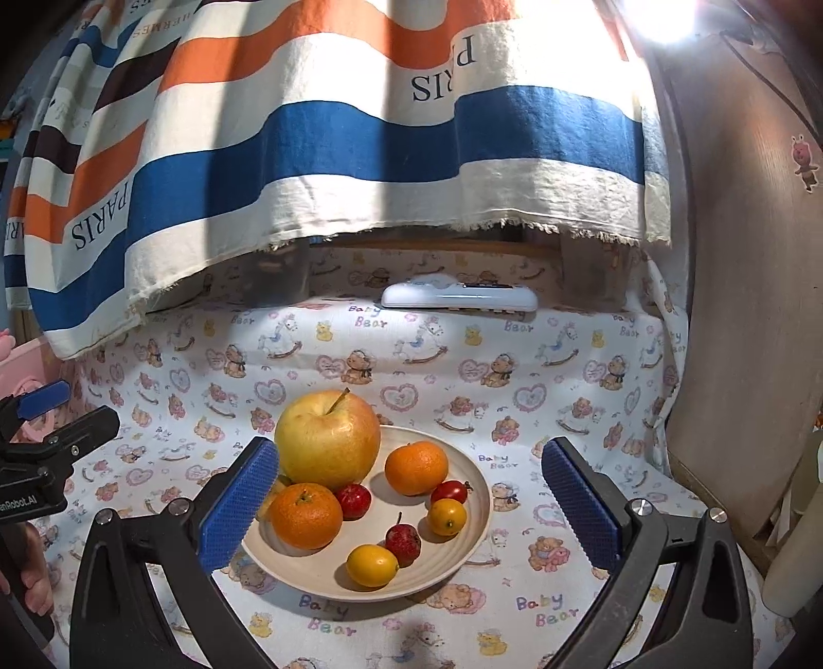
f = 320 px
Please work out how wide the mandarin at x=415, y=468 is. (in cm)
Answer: Best guess: 5.0 centimeters.
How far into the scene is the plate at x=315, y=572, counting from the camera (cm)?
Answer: I'd say 15.9 centimeters.
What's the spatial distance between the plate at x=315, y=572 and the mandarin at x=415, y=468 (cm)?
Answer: It's about 10.7 centimeters.
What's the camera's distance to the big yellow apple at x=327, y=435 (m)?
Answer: Somewhere near 0.212 meters.
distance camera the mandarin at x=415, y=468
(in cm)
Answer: The mandarin at x=415, y=468 sits about 22.3 centimeters away.
